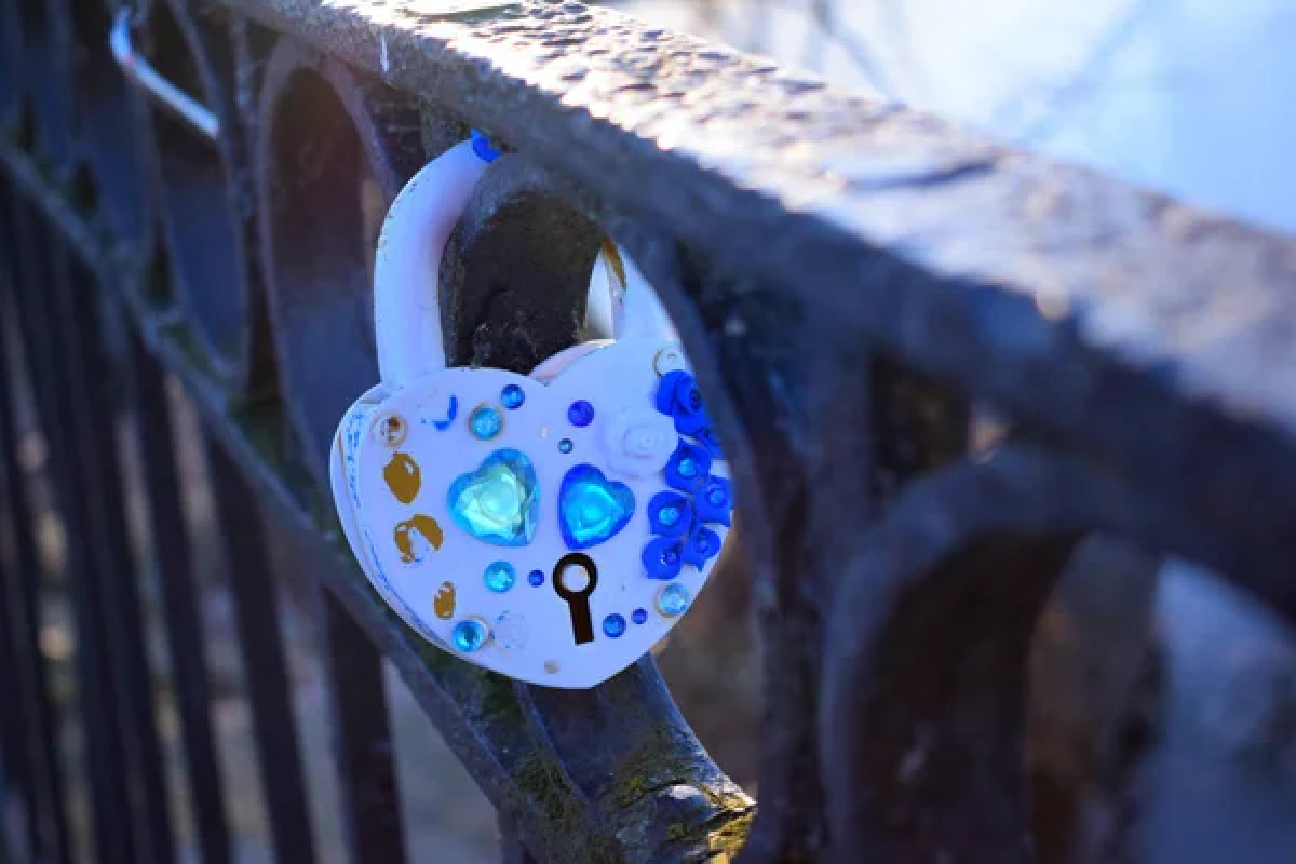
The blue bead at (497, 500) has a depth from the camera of 398 mm.
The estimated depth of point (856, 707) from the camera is 324 mm.
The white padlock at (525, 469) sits 396 mm from the camera.
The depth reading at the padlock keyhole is 407 mm.
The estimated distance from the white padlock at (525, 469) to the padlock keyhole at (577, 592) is 26 mm.
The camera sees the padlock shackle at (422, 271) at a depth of 413 mm.
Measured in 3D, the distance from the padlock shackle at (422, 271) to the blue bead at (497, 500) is 46 mm.
